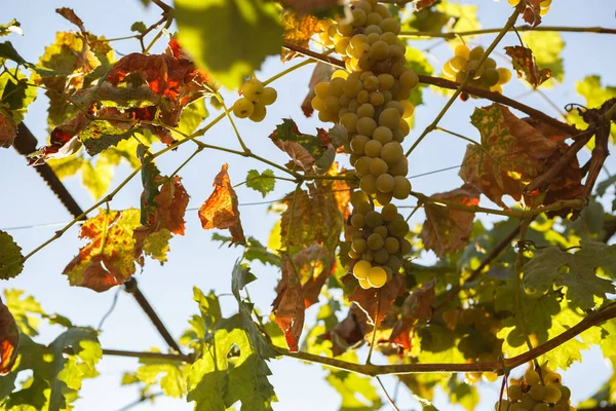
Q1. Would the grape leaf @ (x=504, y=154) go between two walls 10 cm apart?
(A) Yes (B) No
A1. A

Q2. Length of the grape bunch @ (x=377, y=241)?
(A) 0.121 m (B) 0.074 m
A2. B

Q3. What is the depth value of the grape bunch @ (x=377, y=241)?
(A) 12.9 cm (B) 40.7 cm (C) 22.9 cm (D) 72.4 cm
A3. D

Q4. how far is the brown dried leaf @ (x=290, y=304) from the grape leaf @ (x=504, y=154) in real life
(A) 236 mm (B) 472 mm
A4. A

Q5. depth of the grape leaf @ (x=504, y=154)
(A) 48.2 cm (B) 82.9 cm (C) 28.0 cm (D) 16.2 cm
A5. B

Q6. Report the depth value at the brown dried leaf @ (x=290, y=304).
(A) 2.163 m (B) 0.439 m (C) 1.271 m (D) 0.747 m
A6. D

